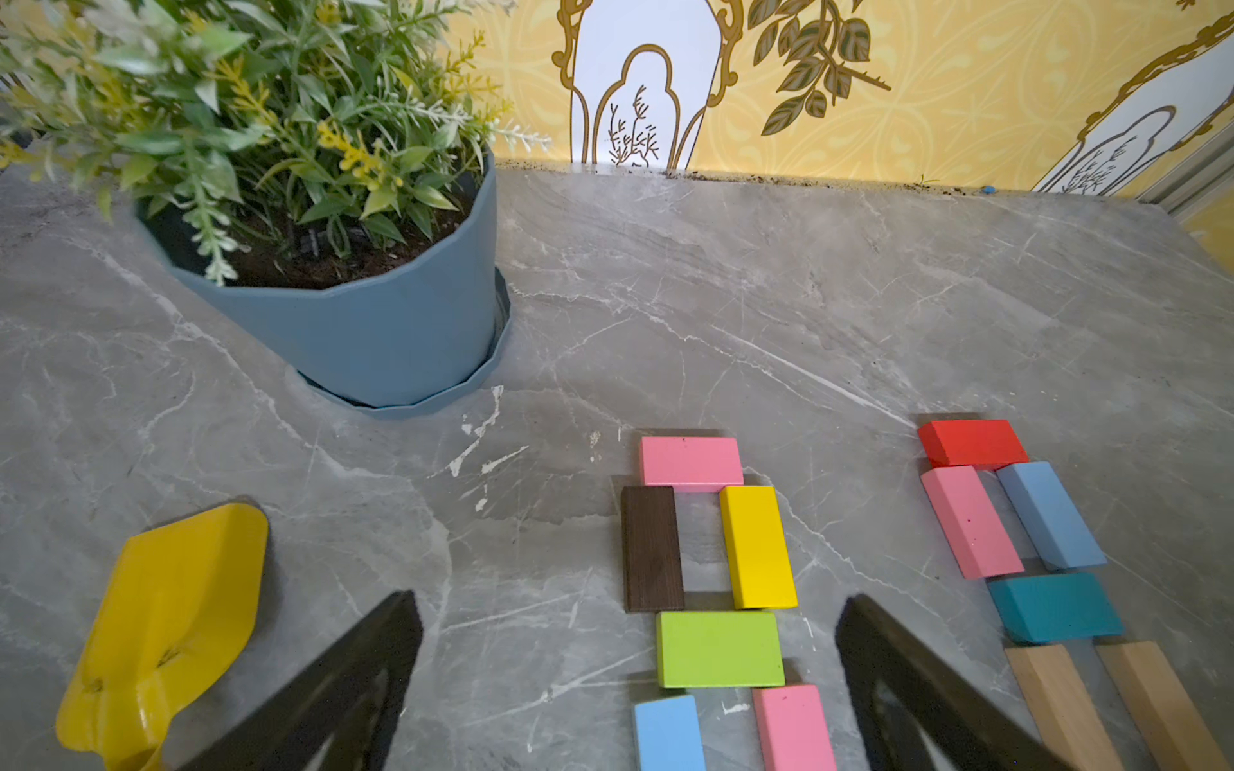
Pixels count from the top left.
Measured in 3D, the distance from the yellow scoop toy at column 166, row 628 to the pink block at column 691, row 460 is 24.9 cm.
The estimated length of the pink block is 6.1 cm.
